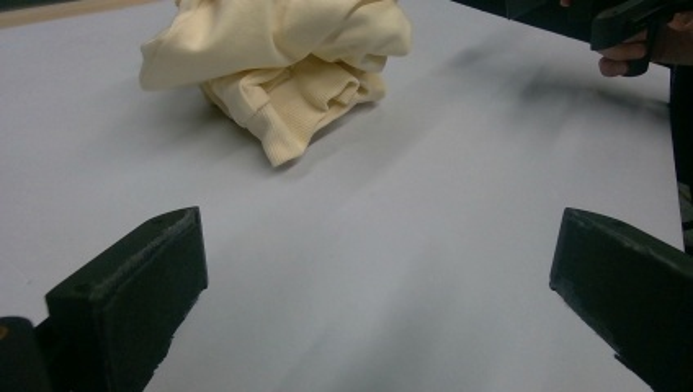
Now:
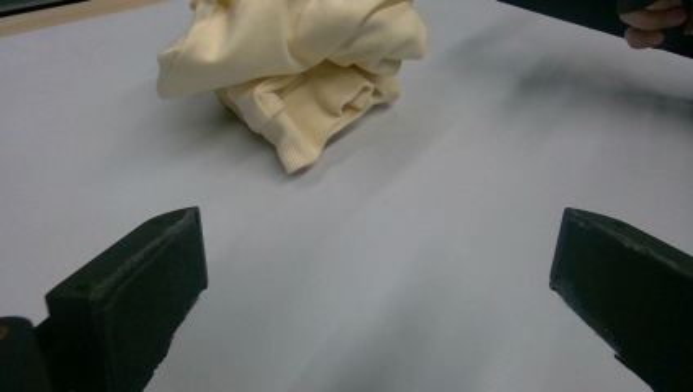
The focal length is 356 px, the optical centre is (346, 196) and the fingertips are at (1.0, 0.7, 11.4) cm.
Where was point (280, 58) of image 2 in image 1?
[266, 50]
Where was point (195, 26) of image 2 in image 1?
[179, 16]
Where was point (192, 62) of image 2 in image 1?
[176, 51]
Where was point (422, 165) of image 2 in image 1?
[408, 162]
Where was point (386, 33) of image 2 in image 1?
[371, 28]
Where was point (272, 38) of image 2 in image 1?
[257, 29]
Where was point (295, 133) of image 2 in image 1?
[280, 125]
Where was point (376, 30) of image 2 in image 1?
[361, 24]
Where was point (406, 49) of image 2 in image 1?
[390, 45]
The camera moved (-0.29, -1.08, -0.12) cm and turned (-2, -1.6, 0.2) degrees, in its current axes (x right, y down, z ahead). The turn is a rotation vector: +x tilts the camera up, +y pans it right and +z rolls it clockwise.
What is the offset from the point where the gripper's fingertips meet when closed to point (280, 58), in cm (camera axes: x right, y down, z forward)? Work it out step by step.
In image 1: (266, 50)
Lens distortion: small
Without the rotation = (266, 50) rotated by (2, 1.6, -0.2) degrees = (275, 36)
Parallax in y = 36 - 58 = -22 px
Pixels from centre = 36 - 196 = -160 px
Depth = (focal length * move down - pixels from centre * move ahead) / parallax = (356 * (-1.08) - (-160) * (-0.12)) / (-22) = (-384.48 - 19.2) / (-22) = -403.68 / (-22) = 18.3 cm
Right of the camera = (x - centre x) * depth / focal length = (280 - 346) * 18.3 / 356 = -3.4 cm
Down from the camera = (y - centre y) * depth / focal length = (58 - 196) * 18.3 / 356 = -7.1 cm
From the fingertips = (right, down, depth) - fingertips = (-3.4, -7.1, 18.3) - (1.0, 0.7, 11.4) = (-4.4, -7.8, 6.9) cm
Is that point where the fingertips would close? no
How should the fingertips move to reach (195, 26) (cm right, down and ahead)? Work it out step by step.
In image 1: (179, 16)
Lens distortion: small
Without the rotation = (179, 16) rotated by (2, 1.6, -0.2) degrees = (187, 3)
Parallax in y = 3 - 26 = -23 px
Pixels from centre = 3 - 196 = -193 px
Depth = (focal length * move down - pixels from centre * move ahead) / parallax = (356 * (-1.08) - (-193) * (-0.12)) / (-23) = (-384.48 - 23.16) / (-23) = -407.64 / (-23) = 17.7 cm
Right of the camera = (x - centre x) * depth / focal length = (195 - 346) * 17.7 / 356 = -7.5 cm
Down from the camera = (y - centre y) * depth / focal length = (26 - 196) * 17.7 / 356 = -8.5 cm
From the fingertips = (right, down, depth) - fingertips = (-7.5, -8.5, 17.7) - (1.0, 0.7, 11.4) = (-8.5, -9.2, 6.3) cm
Is that point where the fingertips would close? no
